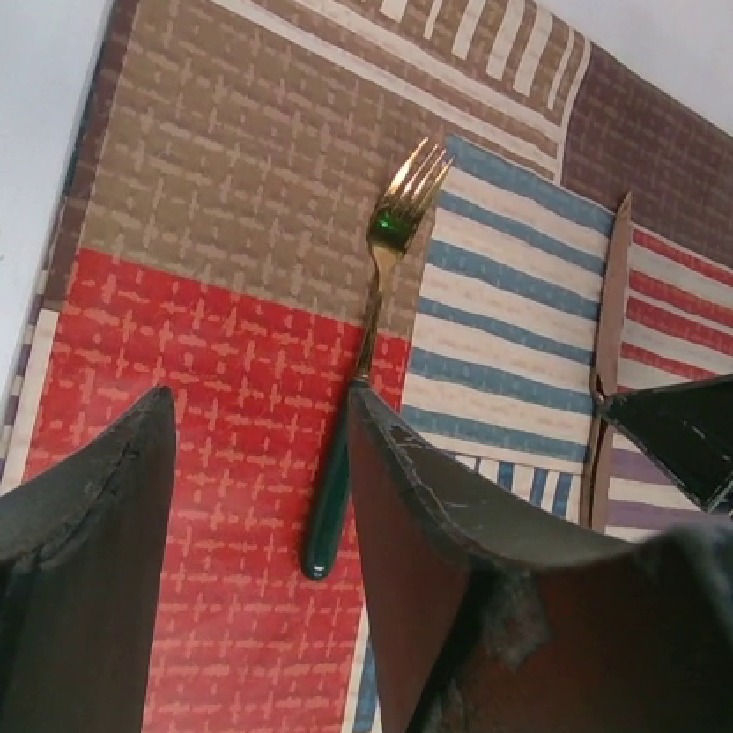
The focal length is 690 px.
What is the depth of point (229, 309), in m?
0.270
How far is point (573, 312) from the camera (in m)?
0.370
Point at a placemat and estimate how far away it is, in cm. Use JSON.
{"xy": [296, 36], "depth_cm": 28.7}
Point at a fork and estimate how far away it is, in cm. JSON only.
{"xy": [399, 212], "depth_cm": 31.0}
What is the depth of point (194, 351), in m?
0.262
